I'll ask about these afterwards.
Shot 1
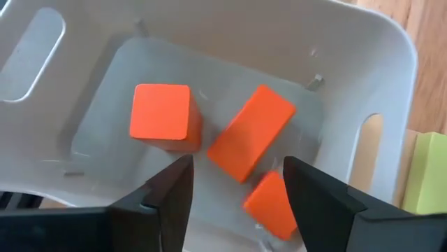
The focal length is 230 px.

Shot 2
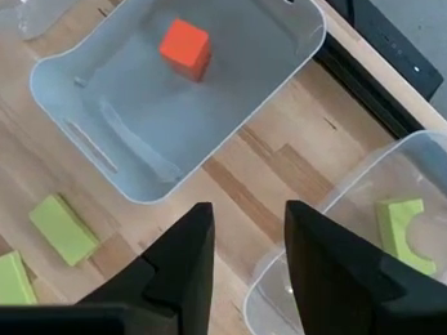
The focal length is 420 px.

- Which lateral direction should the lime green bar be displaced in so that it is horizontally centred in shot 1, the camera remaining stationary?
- Left
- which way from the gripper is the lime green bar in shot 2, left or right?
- Right
